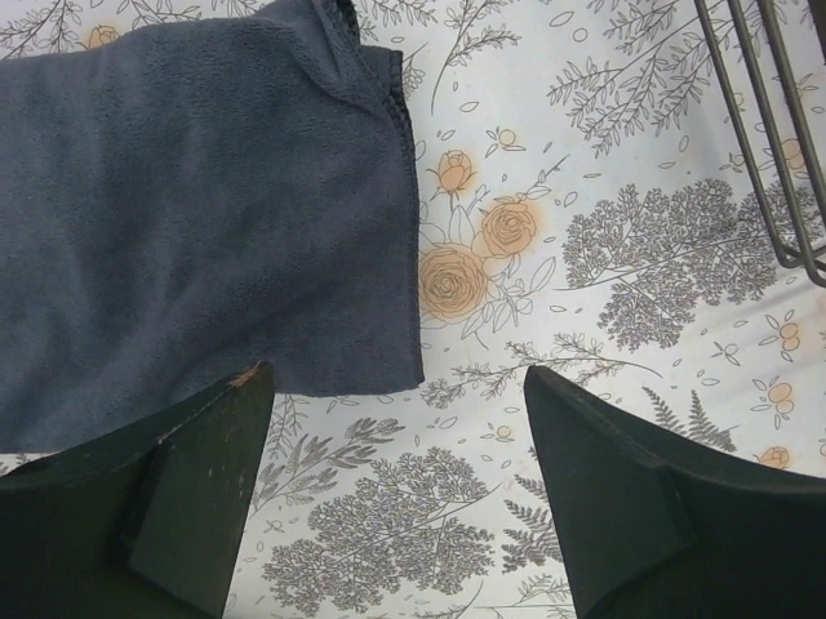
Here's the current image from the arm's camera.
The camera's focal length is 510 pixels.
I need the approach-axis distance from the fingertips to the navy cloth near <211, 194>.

around 11.2 cm

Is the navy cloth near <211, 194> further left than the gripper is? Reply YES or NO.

YES

